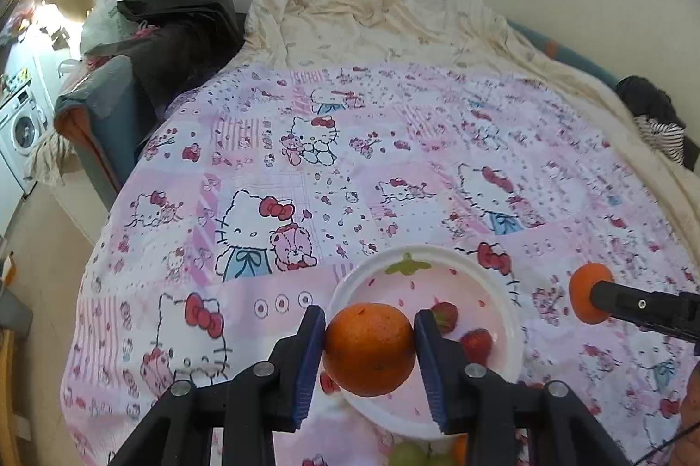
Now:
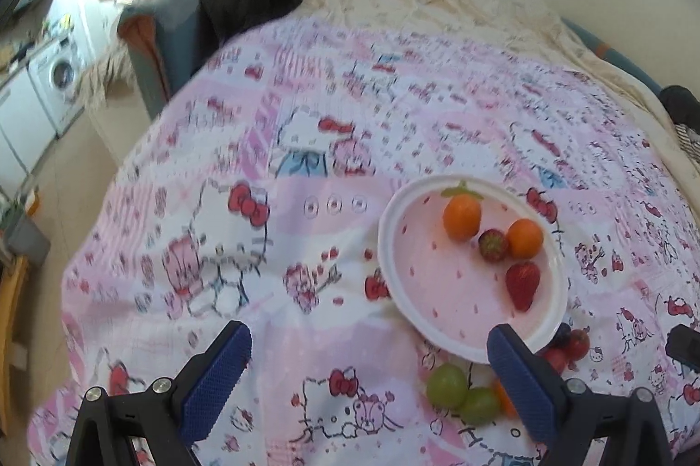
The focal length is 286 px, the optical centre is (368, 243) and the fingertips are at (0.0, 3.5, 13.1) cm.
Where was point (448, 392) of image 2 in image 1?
[406, 465]
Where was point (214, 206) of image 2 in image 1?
[173, 319]
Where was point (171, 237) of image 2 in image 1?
[143, 351]
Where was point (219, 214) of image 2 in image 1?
[180, 326]
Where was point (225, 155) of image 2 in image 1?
[173, 262]
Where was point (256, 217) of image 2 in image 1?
[212, 328]
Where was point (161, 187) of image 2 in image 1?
[123, 301]
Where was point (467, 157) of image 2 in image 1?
[412, 219]
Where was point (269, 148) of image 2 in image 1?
[214, 245]
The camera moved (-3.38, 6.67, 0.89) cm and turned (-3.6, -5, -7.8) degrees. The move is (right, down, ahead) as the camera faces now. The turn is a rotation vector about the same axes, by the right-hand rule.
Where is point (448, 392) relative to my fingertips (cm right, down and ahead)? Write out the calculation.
Match in image 1: (406, 465)
Lens distortion: too large to triangulate
Depth ≈ 17.7 cm
Right of the camera ≈ 5.7 cm
Down from the camera ≈ 10.5 cm
From the fingertips = (right, down, depth) − fingertips = (5.7, 10.5, 17.7) − (0.0, 3.5, 13.1) = (5.7, 7.0, 4.6) cm
Would closing now pinch that exact spot? no
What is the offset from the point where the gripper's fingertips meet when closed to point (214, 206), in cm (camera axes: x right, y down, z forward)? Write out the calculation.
Match in image 1: (173, 319)
Lens distortion: too large to triangulate
Depth ≈ 22.8 cm
Right of the camera ≈ -13.8 cm
Down from the camera ≈ -3.3 cm
From the fingertips = (right, down, depth) − fingertips = (-13.8, -3.3, 22.8) − (0.0, 3.5, 13.1) = (-13.8, -6.8, 9.7) cm
Would closing now pinch that exact spot? no
